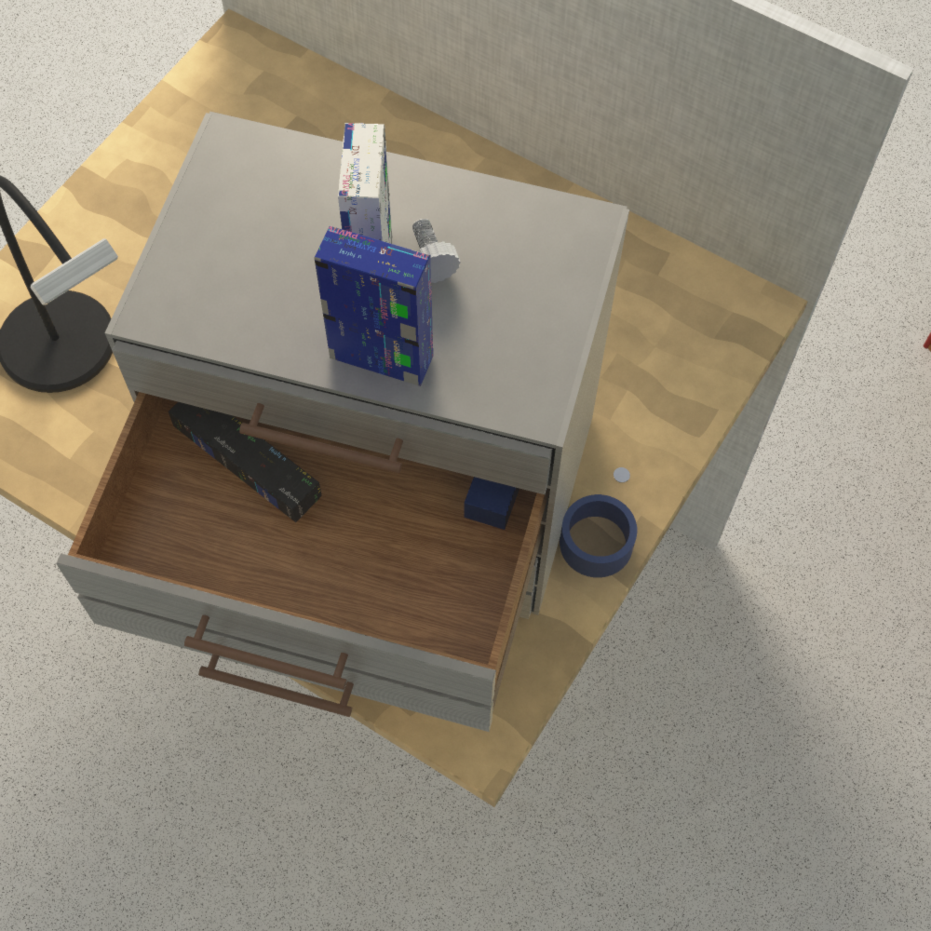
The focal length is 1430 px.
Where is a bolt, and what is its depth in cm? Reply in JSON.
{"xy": [438, 251], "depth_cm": 142.0}
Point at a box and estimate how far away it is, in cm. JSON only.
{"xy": [376, 304], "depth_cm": 129.8}
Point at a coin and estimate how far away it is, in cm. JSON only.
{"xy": [621, 475], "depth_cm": 187.6}
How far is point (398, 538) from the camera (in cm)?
152.9
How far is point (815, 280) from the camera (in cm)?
195.6
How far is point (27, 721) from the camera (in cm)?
262.9
